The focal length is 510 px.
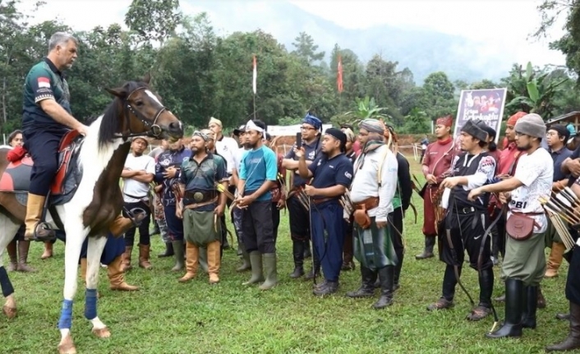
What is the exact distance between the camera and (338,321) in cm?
541

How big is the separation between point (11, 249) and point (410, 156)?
2871 centimetres

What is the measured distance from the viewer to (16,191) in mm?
5281

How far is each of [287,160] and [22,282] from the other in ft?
13.7

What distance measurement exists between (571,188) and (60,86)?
4.97 meters

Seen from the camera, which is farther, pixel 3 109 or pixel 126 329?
pixel 3 109

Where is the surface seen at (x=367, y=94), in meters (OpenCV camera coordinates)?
(9.31, -9.96, 61.06)

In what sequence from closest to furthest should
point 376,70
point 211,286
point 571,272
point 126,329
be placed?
point 571,272
point 126,329
point 211,286
point 376,70

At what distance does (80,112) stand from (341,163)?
127ft

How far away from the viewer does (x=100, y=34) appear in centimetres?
4425

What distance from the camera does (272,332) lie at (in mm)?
5086

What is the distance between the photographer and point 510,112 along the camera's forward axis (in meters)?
28.8

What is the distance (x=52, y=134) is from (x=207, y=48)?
3887 centimetres

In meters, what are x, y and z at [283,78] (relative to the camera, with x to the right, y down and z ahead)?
(-0.64, -10.29, 53.12)

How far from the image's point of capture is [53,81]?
4977 mm

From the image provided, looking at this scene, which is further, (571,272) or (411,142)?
(411,142)

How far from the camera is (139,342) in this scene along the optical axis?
16.4ft

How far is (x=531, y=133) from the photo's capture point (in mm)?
4543

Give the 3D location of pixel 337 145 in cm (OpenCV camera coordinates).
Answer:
(59, -39, 630)

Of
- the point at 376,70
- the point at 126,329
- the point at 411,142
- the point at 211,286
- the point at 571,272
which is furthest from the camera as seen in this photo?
the point at 376,70

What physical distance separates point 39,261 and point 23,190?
3872 millimetres

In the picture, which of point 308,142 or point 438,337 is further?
point 308,142

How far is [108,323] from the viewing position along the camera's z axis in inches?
220
